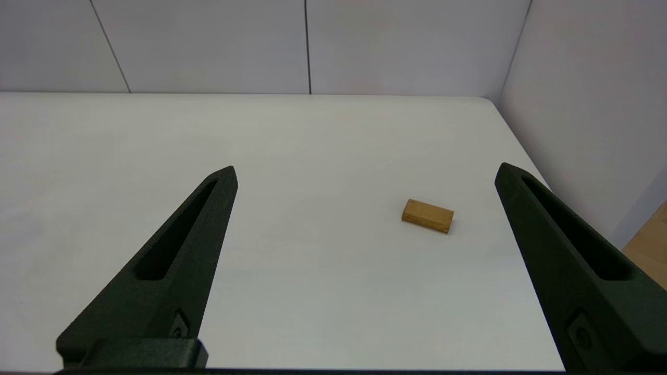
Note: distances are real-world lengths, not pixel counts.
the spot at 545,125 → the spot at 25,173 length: 822 millimeters
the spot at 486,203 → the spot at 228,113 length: 495 millimeters
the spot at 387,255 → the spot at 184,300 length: 323 millimeters
